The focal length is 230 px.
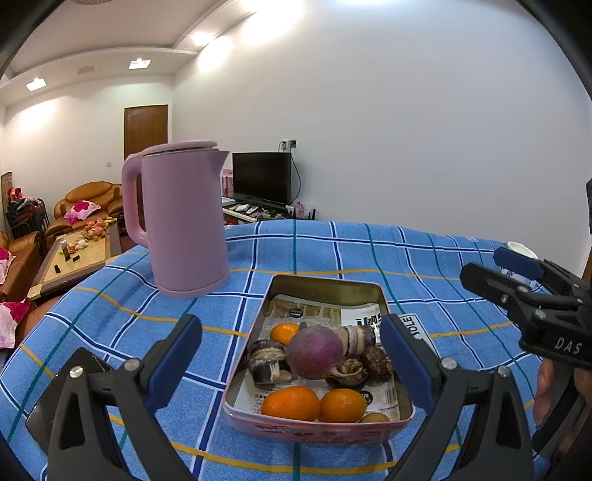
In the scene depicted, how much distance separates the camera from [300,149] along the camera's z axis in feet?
5.637

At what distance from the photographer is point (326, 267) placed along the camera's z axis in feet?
1.288

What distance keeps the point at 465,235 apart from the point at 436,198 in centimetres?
29.4

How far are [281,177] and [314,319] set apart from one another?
1.658m

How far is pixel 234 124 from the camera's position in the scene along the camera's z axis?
216.5 centimetres

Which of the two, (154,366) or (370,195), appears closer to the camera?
(154,366)

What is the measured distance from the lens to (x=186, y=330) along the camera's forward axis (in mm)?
91

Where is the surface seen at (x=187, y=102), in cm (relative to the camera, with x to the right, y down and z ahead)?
(-162.7, -240.5, 274.8)

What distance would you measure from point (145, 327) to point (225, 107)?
8.927 ft

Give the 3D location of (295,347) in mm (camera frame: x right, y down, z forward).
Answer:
(5, 78, 176)

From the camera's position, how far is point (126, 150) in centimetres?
288.5

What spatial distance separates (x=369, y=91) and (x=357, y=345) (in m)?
1.613

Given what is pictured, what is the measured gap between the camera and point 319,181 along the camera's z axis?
1.704 metres

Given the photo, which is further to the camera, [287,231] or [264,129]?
[264,129]

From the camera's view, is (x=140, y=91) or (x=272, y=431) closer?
(x=272, y=431)

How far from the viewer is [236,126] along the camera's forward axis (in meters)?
2.158

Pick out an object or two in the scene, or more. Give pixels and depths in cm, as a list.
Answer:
- tall pink kettle (185,222): 27.9 cm
- purple round fruit (315,352): 16.8 cm
- pink tin (326,281): 29.6 cm

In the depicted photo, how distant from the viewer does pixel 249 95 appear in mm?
1891
